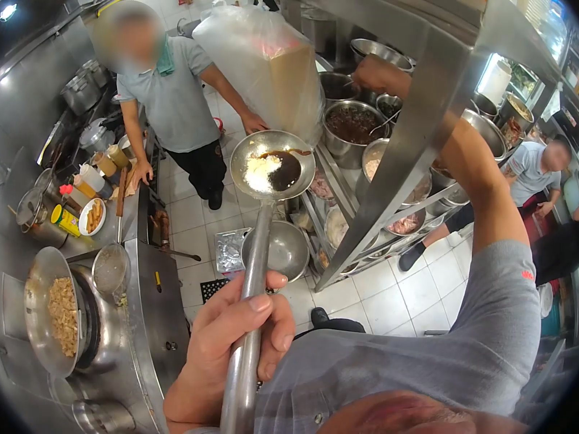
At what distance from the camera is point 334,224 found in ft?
2.158

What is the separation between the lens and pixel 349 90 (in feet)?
1.426

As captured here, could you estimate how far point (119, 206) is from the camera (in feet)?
2.409

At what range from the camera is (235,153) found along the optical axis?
337mm

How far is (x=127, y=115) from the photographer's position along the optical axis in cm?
74.5

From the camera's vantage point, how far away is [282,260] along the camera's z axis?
3.893 feet

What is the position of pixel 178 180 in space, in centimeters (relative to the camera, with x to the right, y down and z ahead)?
(-97.3, -30.6, 177.0)

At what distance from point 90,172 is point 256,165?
906 mm

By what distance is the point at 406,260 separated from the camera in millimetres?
1455

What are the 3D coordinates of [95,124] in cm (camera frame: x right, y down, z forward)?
(-124.6, -55.8, 91.9)

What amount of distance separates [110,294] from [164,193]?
1246 mm

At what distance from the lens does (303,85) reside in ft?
0.945

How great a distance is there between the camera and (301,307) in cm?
136.4

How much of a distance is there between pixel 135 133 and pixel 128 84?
240mm

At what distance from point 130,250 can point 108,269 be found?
0.166 meters

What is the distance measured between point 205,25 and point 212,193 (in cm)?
139.2

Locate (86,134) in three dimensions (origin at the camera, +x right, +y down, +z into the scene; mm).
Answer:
(-1272, -481, 874)
